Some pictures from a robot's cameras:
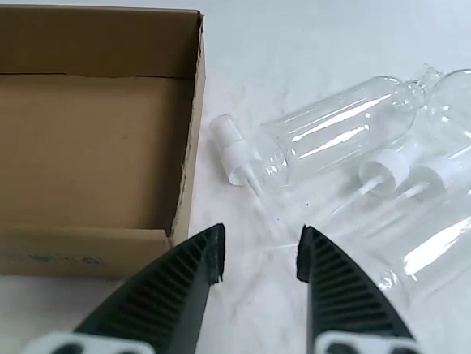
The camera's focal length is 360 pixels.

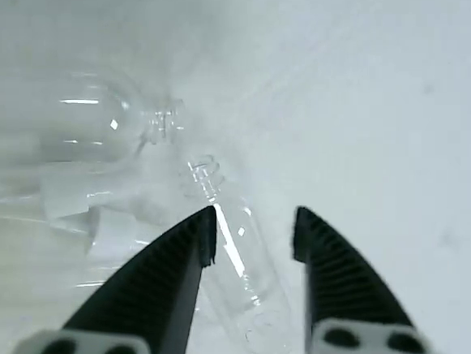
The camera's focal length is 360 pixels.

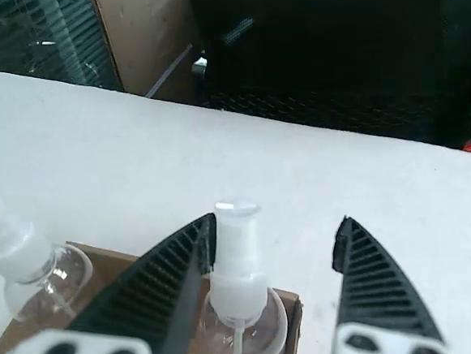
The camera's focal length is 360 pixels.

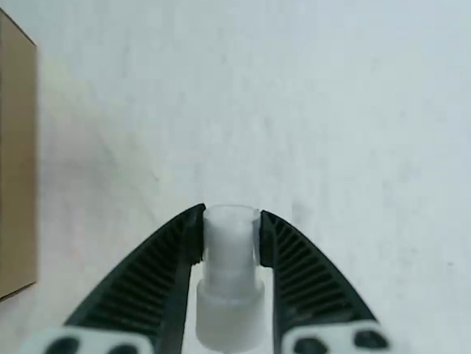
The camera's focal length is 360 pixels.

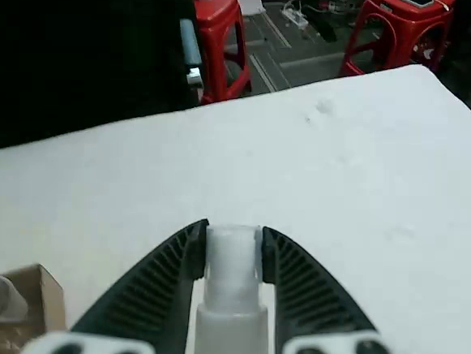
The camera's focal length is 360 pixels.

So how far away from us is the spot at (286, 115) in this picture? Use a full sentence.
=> The spot at (286, 115) is at a depth of 50.3 centimetres.
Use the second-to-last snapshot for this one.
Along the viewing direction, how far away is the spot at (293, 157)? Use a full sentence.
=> The scene depth at the spot at (293, 157) is 26.5 centimetres.
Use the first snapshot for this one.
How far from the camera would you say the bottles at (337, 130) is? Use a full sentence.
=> From where the picture was taken, the bottles at (337, 130) are about 24.9 centimetres away.
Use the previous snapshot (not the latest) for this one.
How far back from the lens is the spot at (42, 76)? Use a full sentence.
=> The spot at (42, 76) is at a depth of 25.9 centimetres.
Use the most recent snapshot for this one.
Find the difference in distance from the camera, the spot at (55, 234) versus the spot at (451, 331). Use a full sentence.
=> The spot at (55, 234) sits deeper in the scene than the spot at (451, 331), by 6.9 centimetres.
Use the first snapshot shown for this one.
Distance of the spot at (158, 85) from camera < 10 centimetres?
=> no
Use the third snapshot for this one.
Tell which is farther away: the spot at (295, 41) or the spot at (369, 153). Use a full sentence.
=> Of the pair the spot at (295, 41) and the spot at (369, 153), the one farther out is the spot at (295, 41).
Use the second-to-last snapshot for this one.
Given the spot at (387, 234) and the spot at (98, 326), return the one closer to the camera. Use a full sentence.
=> Of the spot at (98, 326) and the spot at (387, 234), the one nearer the lens is the spot at (98, 326).
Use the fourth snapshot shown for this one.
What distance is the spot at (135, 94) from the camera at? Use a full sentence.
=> The spot at (135, 94) appears at a camera distance of 26.4 centimetres.
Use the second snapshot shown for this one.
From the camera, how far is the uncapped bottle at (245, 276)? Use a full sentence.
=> The camera is separated from the uncapped bottle at (245, 276) by 21.6 centimetres.
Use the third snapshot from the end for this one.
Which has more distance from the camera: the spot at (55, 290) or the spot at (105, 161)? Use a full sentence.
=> From the camera's viewpoint, the farther of the spot at (105, 161) and the spot at (55, 290) is the spot at (105, 161).
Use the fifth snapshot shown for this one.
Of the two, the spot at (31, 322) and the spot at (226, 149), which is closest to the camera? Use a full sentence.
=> Measured from the camera, the closer of the spot at (31, 322) and the spot at (226, 149) is the spot at (31, 322).
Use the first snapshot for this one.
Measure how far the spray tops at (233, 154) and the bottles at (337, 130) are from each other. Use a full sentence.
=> Going straight from the spray tops at (233, 154) to the bottles at (337, 130) covers 8.3 centimetres.
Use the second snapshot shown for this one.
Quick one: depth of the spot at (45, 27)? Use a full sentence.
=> The range from the camera to the spot at (45, 27) is 16.0 centimetres.
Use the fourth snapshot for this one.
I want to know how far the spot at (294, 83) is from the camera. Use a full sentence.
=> In camera coordinates, the spot at (294, 83) has a depth of 27.7 centimetres.
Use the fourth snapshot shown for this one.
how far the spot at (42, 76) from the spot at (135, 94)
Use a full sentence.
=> Measured in 3D, the distance from the spot at (42, 76) to the spot at (135, 94) is 6.4 centimetres.
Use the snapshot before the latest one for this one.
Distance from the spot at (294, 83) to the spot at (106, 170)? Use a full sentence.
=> The spot at (106, 170) and the spot at (294, 83) are 15.0 centimetres apart.
